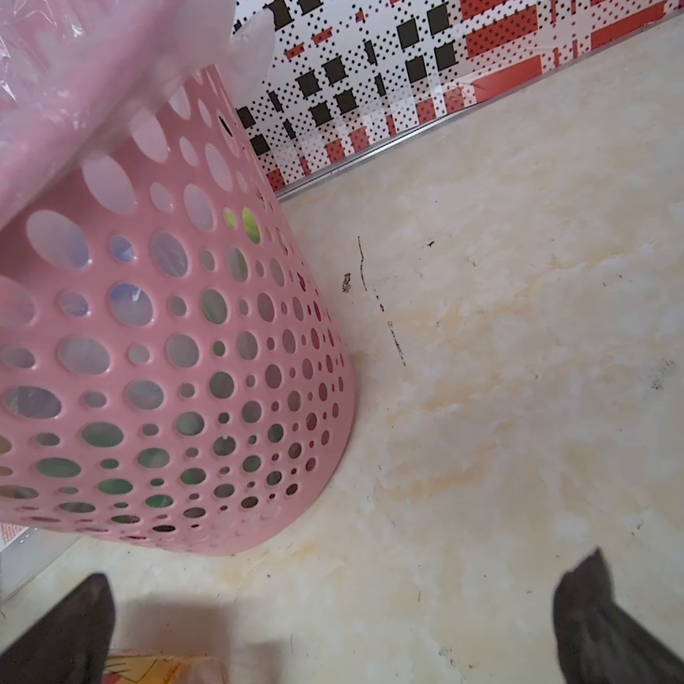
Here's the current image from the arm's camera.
gripper cam: up or down to line up with the pink bin @ (127,357)? Answer in a sentence.
That's a move up.
how far is the pink bin @ (127,357) in front of gripper along the direction its pointing
(Unit: cm) Tell me briefly.
7.3 centimeters from the fingertips.
The pink bin @ (127,357) left of the gripper? Write 1 for yes and 0 for no.
1
